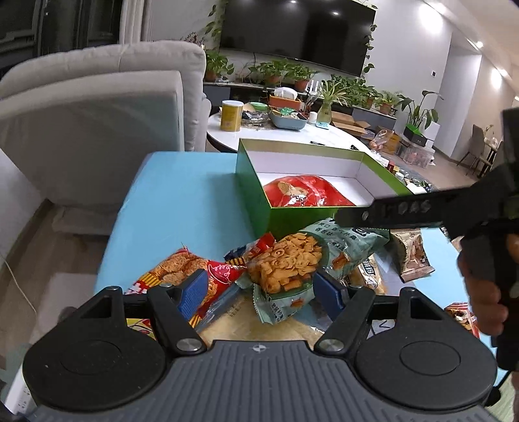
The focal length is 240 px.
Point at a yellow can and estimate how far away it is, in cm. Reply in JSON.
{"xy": [231, 109], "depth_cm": 85.8}
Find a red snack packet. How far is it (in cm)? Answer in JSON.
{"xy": [289, 191], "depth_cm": 29.8}
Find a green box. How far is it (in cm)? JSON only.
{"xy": [262, 161], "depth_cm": 43.8}
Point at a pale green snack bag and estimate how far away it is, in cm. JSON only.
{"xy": [344, 246], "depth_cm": 19.3}
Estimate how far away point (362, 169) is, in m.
0.486
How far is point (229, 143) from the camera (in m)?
0.819
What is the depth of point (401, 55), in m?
2.119
